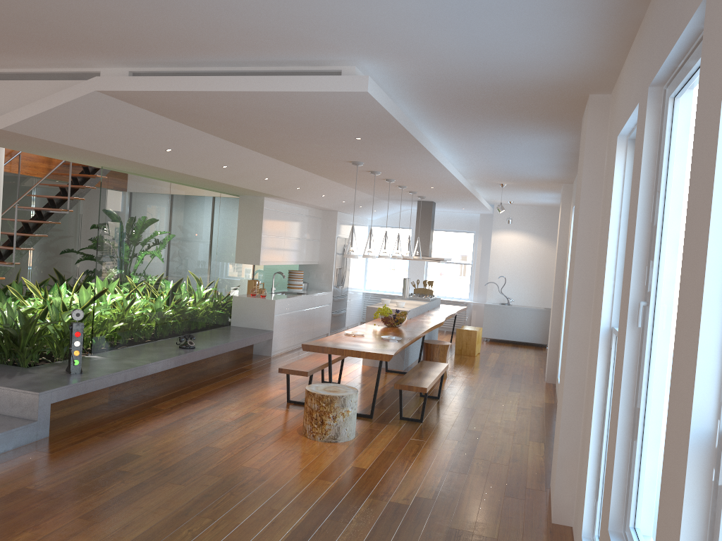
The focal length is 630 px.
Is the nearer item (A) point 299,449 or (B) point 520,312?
(A) point 299,449

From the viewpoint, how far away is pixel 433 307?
34.9 ft

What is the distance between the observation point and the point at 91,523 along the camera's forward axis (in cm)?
350

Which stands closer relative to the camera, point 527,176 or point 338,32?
point 338,32

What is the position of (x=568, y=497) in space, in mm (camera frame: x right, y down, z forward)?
(1308, 1433, 3939)

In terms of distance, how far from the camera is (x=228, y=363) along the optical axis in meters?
8.19

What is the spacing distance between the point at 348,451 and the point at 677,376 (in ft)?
12.7

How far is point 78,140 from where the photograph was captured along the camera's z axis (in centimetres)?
474

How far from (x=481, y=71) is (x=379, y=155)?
7.68 feet

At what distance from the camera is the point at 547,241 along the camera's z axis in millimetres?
12221

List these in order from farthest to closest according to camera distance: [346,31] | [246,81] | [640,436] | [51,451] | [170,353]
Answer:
[170,353] → [51,451] → [246,81] → [346,31] → [640,436]

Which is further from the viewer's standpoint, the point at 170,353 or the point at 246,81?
the point at 170,353

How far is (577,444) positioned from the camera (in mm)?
3921

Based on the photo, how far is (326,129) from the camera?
15.5ft

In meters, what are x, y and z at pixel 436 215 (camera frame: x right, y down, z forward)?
(1.62, -1.18, 13.36)

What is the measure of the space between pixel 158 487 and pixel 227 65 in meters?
2.73

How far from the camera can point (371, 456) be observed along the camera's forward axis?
16.3ft

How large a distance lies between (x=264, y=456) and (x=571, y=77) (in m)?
3.42

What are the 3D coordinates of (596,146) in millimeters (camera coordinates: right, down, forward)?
(1452, -764, 3861)

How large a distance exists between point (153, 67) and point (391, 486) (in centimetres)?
323

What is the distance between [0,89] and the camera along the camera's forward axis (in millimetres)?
4346

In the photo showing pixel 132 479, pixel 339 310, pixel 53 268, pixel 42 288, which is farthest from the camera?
pixel 339 310

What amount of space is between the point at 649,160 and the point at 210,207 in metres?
6.73
